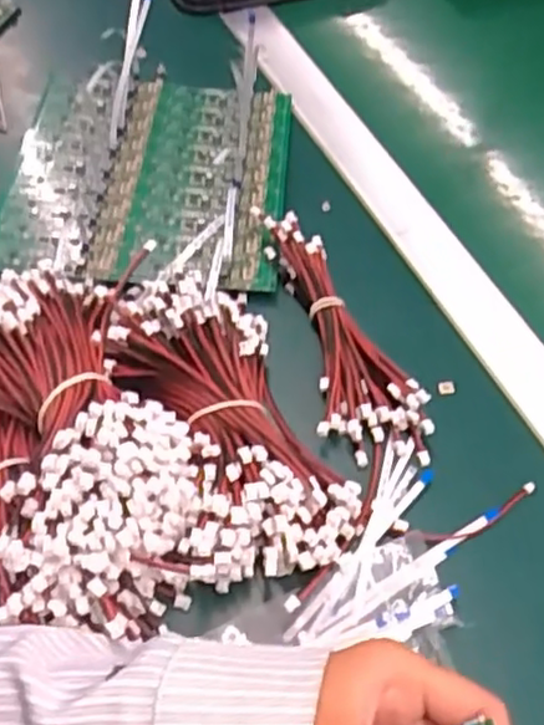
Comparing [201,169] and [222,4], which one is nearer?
[201,169]

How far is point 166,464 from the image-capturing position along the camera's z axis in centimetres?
34.7

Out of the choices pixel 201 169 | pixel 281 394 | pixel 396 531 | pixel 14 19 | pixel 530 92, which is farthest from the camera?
pixel 530 92

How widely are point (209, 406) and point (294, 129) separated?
25.0cm

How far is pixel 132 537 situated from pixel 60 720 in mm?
80

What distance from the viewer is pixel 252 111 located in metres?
0.541

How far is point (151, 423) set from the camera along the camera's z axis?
0.357 metres

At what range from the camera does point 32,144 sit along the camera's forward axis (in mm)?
520

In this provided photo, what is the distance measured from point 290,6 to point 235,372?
0.398 m

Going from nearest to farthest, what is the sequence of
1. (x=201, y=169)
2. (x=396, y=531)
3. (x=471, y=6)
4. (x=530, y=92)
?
(x=396, y=531) → (x=201, y=169) → (x=471, y=6) → (x=530, y=92)

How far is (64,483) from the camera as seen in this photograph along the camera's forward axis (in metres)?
0.328

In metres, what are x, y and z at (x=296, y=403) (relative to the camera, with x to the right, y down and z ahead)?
(0.014, 0.022, 0.422)

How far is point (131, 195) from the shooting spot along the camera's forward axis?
1.611 ft

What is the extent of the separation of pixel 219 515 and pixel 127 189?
0.238 meters

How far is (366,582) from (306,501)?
0.158 ft

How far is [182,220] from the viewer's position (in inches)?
19.12

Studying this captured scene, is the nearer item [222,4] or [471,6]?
[222,4]

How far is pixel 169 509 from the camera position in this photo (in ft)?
1.132

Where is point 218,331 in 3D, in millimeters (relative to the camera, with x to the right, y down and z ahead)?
(-26, -16, 396)

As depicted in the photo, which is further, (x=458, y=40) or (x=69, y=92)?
(x=458, y=40)

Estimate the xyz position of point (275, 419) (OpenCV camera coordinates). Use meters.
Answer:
(0.002, 0.029, 0.401)

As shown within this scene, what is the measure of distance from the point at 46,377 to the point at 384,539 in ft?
0.584

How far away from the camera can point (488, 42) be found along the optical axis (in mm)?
817
